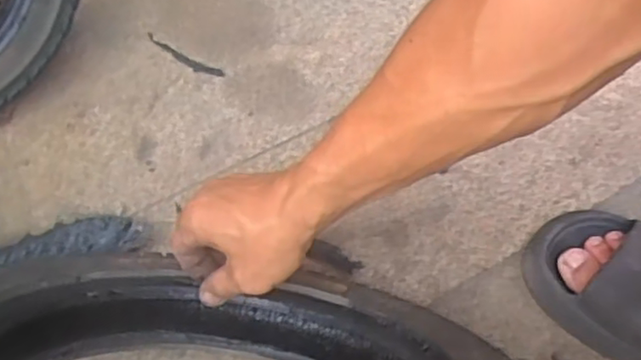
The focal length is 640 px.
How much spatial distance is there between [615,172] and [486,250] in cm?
15.0

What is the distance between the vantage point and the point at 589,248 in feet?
1.757

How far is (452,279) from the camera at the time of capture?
543 millimetres

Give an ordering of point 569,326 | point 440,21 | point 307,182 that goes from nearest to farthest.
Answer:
point 440,21 < point 307,182 < point 569,326

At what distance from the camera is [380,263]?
54.7 centimetres

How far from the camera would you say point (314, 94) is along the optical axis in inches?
24.57

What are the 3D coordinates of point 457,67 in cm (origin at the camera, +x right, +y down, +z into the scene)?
(6.2, -5.1, 29.0)

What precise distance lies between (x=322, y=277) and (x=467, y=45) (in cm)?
25.0

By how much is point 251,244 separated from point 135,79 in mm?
301

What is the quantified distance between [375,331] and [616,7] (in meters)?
0.251

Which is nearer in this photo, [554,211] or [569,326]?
[569,326]

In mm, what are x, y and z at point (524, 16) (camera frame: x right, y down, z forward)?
(83, -67, 263)

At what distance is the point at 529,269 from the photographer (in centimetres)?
53.7

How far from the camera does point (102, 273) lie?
430 mm

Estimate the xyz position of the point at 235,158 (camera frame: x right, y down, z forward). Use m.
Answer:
(-0.078, -0.020, 0.589)

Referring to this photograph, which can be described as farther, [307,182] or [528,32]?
[307,182]

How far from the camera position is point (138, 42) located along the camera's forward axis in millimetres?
643

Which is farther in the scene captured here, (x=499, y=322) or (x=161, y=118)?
(x=161, y=118)

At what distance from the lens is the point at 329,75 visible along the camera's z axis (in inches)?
24.97

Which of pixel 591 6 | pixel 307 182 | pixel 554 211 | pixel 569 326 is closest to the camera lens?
pixel 591 6

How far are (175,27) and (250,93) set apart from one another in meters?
0.111

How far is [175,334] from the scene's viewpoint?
1.494 ft

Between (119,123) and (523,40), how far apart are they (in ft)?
1.415
